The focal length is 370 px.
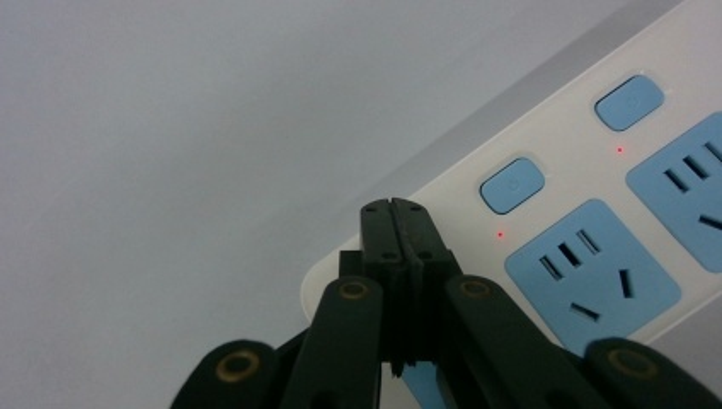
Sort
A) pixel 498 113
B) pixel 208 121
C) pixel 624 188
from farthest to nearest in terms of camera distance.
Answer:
pixel 208 121, pixel 498 113, pixel 624 188

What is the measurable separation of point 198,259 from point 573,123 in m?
0.148

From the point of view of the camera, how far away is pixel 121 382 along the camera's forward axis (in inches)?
5.97

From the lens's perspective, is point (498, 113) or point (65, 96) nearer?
point (498, 113)

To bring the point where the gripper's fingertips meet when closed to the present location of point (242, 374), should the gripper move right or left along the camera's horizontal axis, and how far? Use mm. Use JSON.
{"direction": "left", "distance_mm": 27}

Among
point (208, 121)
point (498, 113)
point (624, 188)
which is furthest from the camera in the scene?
point (208, 121)

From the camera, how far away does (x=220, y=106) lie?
167 mm

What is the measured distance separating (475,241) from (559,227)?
0.94 inches

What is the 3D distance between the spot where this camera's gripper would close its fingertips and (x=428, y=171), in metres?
0.043

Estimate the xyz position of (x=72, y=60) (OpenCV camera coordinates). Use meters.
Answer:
(-0.146, -0.073, 0.186)

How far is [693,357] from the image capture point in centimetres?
12.2

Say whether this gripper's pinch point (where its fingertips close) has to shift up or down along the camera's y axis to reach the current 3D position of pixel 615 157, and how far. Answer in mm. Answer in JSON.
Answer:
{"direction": "up", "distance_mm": 21}

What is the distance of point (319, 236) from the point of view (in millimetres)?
150

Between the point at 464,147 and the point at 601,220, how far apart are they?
57 mm

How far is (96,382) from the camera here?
0.503ft

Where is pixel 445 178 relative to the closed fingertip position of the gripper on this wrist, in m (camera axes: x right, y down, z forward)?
(0.017, -0.016, 0.002)

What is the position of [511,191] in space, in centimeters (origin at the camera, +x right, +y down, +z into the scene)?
(4.5, -0.4, 11.1)

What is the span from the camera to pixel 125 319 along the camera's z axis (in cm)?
15.6

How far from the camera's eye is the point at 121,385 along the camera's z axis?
5.96 inches

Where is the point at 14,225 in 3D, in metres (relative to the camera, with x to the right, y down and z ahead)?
(-0.164, 0.010, 0.173)

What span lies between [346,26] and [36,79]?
0.529 ft

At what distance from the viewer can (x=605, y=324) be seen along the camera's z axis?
0.101 m

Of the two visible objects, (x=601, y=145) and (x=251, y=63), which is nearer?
(x=601, y=145)

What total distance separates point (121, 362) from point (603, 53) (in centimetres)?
23.2

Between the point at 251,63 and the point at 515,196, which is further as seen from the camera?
the point at 251,63

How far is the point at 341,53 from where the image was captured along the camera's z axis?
0.162 m

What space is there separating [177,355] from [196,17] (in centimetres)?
15.5
